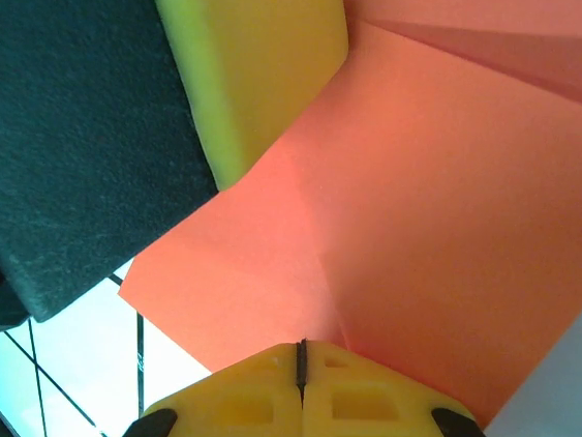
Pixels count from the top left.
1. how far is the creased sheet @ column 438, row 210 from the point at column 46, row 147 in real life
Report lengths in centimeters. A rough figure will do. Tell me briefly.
Somewhere around 6 centimeters.
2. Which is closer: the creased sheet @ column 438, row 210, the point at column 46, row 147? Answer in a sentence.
The nearer one is the point at column 46, row 147.
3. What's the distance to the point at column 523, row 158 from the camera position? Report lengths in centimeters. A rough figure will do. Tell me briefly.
Somewhere near 7 centimeters.
